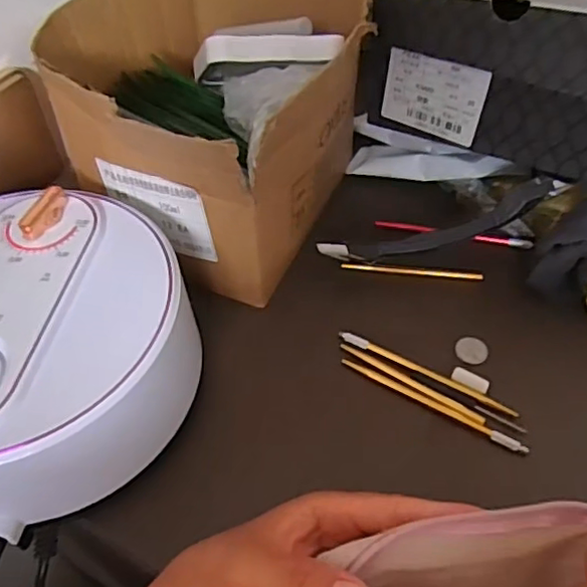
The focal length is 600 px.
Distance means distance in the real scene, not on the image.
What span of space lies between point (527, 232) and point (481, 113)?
4.07 inches

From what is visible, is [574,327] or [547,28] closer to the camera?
[547,28]

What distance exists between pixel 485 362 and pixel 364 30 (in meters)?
0.240

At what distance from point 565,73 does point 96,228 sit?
319mm

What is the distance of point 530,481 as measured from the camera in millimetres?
372

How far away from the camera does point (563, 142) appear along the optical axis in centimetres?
42.7

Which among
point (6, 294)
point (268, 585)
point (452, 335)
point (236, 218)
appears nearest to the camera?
point (268, 585)

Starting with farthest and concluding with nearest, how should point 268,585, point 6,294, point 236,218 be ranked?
1. point 236,218
2. point 6,294
3. point 268,585

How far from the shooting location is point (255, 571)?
0.256 meters

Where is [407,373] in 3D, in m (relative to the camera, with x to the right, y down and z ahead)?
(0.078, 0.055, 0.414)

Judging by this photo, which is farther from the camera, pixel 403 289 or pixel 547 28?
pixel 403 289

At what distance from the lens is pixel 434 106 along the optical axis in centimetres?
47.3

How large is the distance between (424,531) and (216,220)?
9.18 inches

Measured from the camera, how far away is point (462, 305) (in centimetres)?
45.3

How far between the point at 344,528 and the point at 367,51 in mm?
355

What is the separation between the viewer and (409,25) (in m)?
0.439

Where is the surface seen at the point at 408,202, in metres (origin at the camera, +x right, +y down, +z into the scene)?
(0.104, -0.082, 0.547)

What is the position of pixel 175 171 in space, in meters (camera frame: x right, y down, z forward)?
(-0.073, -0.076, 0.376)

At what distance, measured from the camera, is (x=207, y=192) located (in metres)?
0.381

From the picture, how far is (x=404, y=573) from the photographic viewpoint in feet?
0.878

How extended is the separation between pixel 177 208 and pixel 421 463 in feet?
0.773

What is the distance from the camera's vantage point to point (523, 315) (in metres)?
0.444
